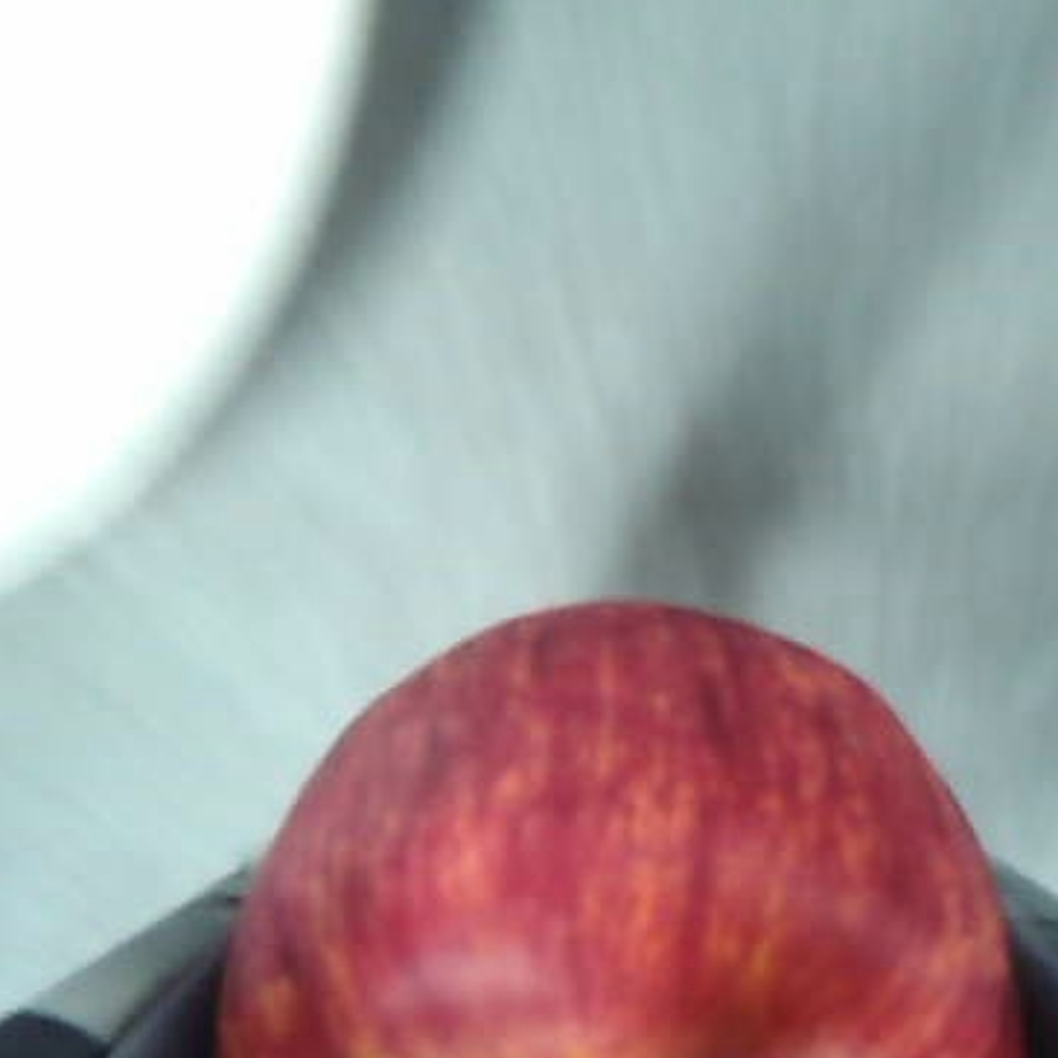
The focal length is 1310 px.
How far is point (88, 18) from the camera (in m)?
0.163
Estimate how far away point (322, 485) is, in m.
0.183
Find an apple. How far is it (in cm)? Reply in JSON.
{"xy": [631, 867], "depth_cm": 8.6}
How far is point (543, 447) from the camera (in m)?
0.179
